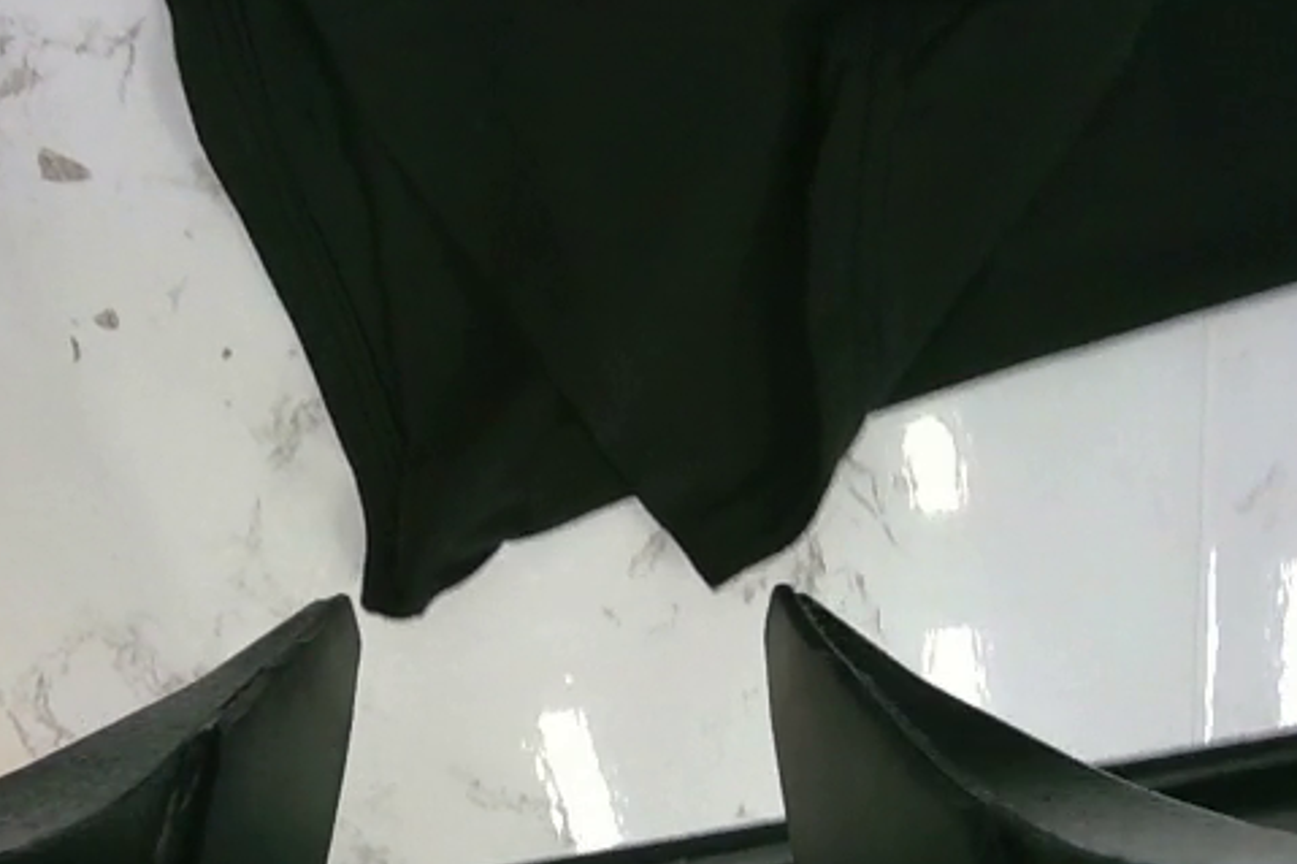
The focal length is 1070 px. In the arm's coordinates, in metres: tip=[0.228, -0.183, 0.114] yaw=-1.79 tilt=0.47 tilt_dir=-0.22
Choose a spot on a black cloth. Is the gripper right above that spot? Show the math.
Black cloth: pixel (645, 161)
Where the gripper would land: (561, 400)
Error right in the picture ≈ 0.017 m
Error up in the picture ≈ 0.052 m
Picture right, in the arm's axes = (cos(yaw), sin(yaw)) = (cos(-1.79), sin(-1.79)) = (-0.217, -0.976)
Picture up, in the arm's axes = (-sin(yaw), cos(yaw)) = (0.976, -0.217)
Move = error right × picture right + error up × picture up = 0.017 × (-0.217, -0.976) + 0.052 × (0.976, -0.217) = (0.047, -0.028) m
Goal = tip + move = (0.228, -0.183) + (0.047, -0.028) = (0.275, -0.211) m
Length of the move = √(0.047² + (-0.028)²) = 0.055 m
Lined up (within 0.02 m)? 0.055 ≥ 0.02, so no
